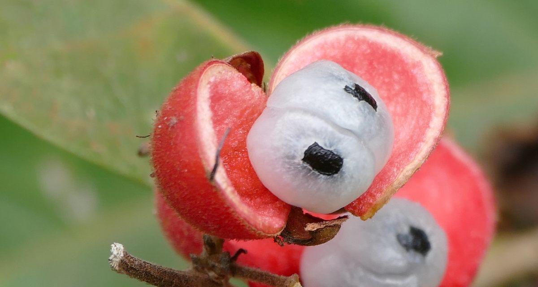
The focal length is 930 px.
Does the white aril at (321, 137) fall at a range of less than 1 inch from the camera? True or false?
Answer: False
Is point (11, 72) further back in the scene than the black seed at (323, 160)? True or false?
Answer: True
Is the split open fruit capsule at (299, 130) nearer than 5.5 inches to the camera or not? True or false?
Answer: True
am i right that the dried brown sepal at (309, 228) is further from camera than point (106, 139)
True or false?
Answer: False
